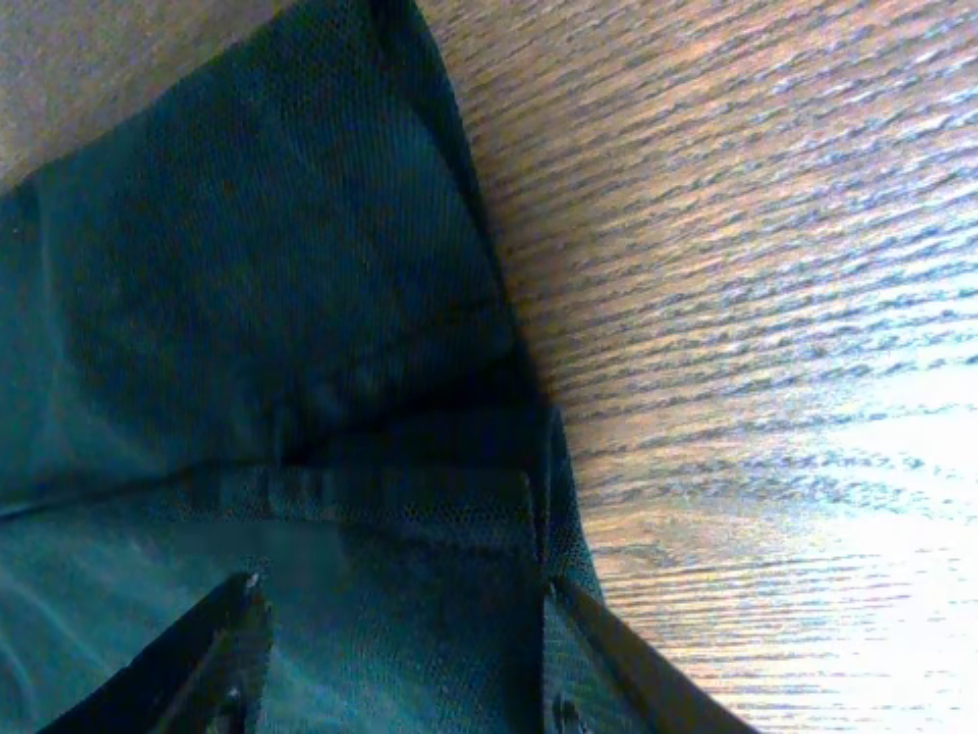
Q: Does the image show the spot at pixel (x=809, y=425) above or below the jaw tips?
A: above
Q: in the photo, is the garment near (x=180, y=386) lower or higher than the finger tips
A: higher
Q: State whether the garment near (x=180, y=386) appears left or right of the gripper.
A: left
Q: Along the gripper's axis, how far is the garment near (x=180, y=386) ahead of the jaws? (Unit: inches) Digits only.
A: 1.8
